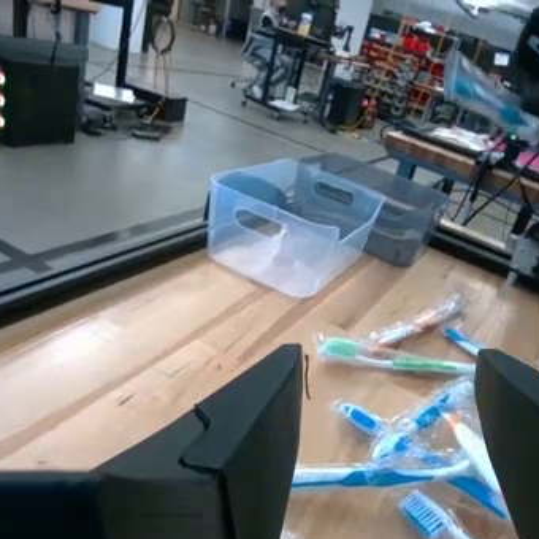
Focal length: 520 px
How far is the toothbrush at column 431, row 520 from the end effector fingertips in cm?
21.5 cm
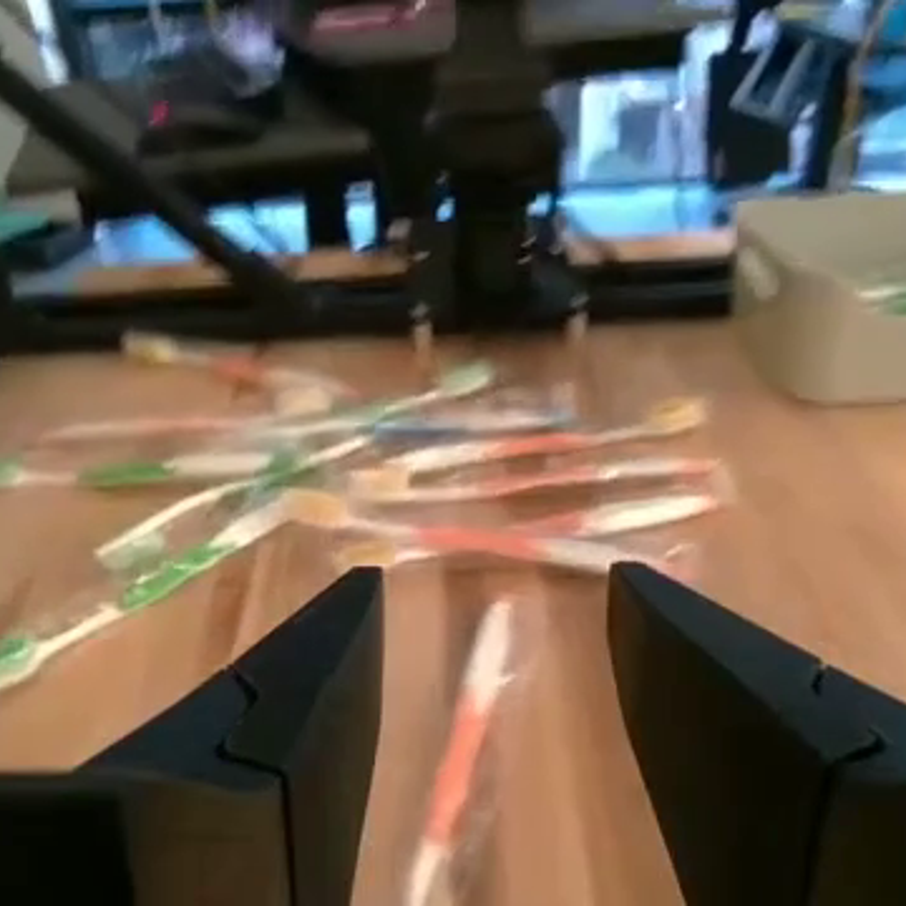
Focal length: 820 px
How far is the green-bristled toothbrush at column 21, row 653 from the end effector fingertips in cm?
29.6 cm
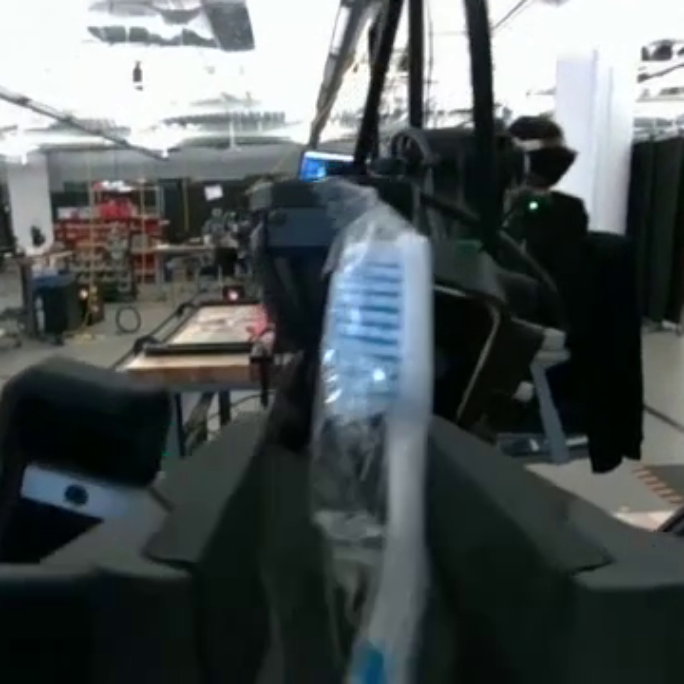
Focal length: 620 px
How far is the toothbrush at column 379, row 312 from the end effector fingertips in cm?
2.7 cm
